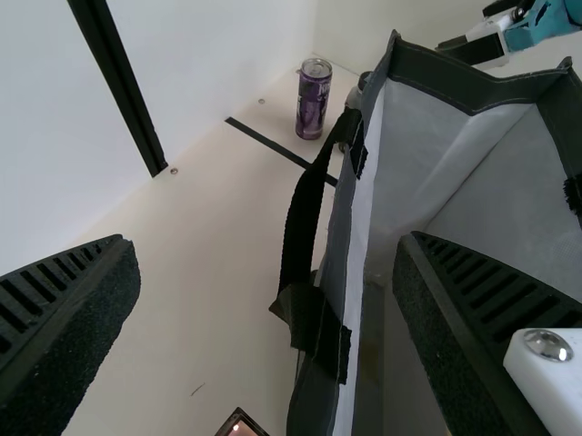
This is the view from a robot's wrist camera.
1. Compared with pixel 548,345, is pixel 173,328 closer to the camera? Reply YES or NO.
NO.
